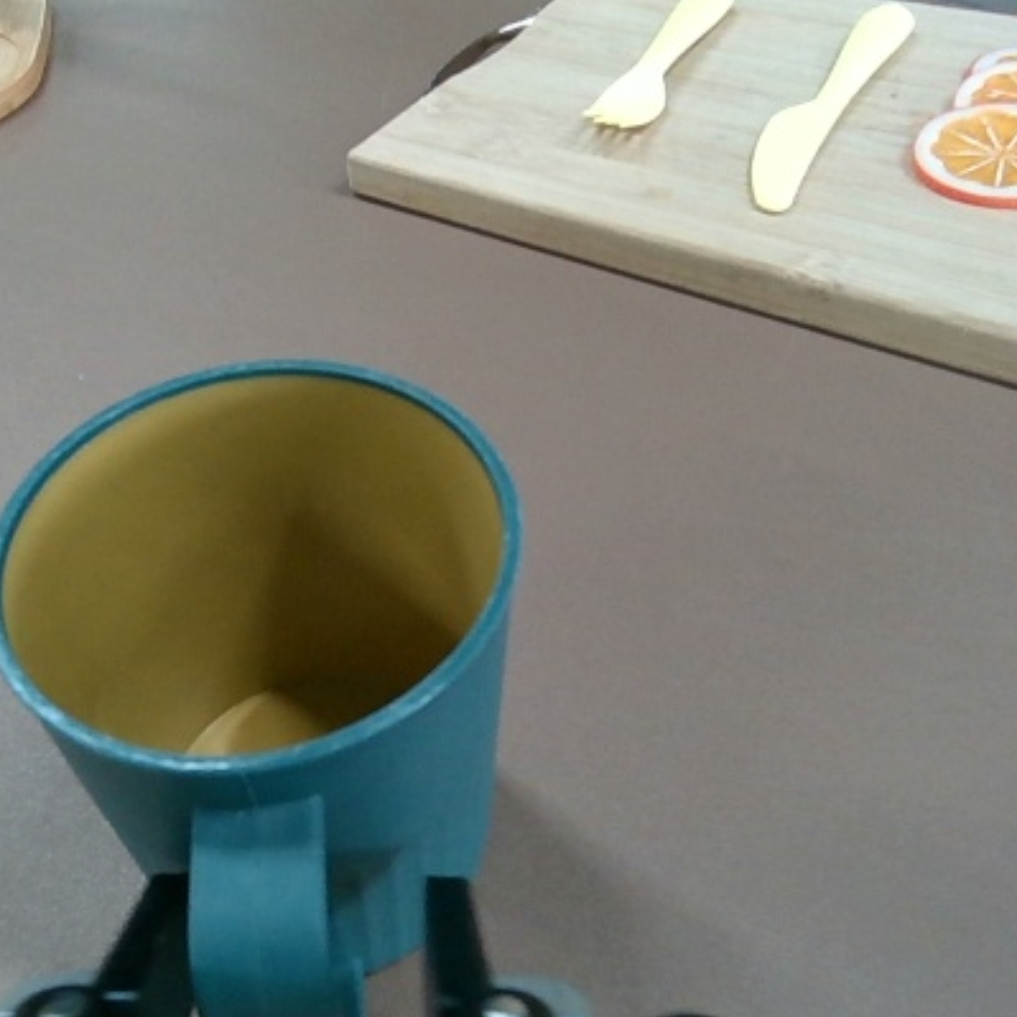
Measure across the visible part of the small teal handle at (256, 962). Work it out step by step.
True size ≈ 2.0 cm
Opposite edges: (191, 970), (343, 953)
Size in pixels = √((343 − 191)² + (970 − 953)²) = 153 px
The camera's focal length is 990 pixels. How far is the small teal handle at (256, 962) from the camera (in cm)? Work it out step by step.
Distance from the camera = focal length × true size ÷ size in pixels = 990 × 2.0 ÷ 153 = 12.9 cm
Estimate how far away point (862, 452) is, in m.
0.288
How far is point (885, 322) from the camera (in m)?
0.311
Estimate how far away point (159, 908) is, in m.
0.149
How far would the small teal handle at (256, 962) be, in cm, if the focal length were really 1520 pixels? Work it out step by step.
Distance from the camera = focal length × true size ÷ size in pixels = 1520 × 2.0 ÷ 153 = 19.9 cm
